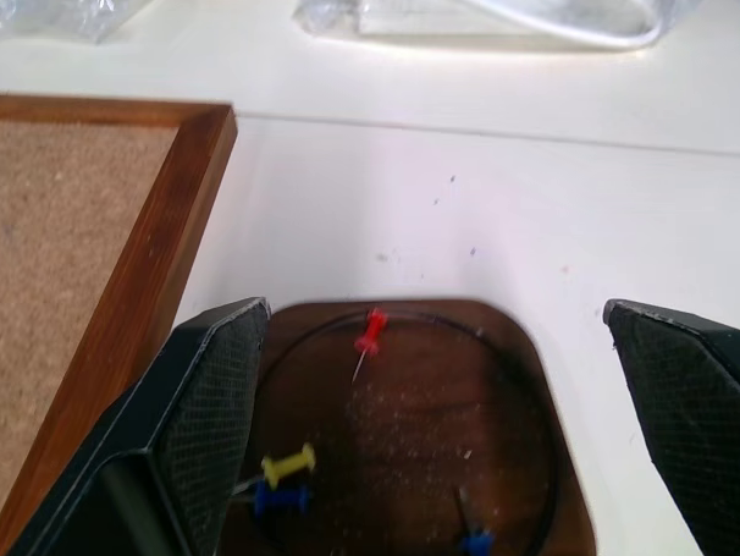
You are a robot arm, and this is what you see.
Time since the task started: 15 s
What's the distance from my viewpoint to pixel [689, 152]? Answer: That's 10 in.
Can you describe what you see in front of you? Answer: I see a dark brown, rounded-corner tray-like object with red, yellow and blue push pins on a white surface, next to a wood-framed cork board, with my black gripper fingers on either side.
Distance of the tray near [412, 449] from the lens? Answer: 6 in.
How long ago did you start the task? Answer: I started the task 15 seconds ago.
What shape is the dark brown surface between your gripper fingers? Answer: Square with rounded corners
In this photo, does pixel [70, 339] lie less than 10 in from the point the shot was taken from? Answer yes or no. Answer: yes
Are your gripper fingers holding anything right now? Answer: No
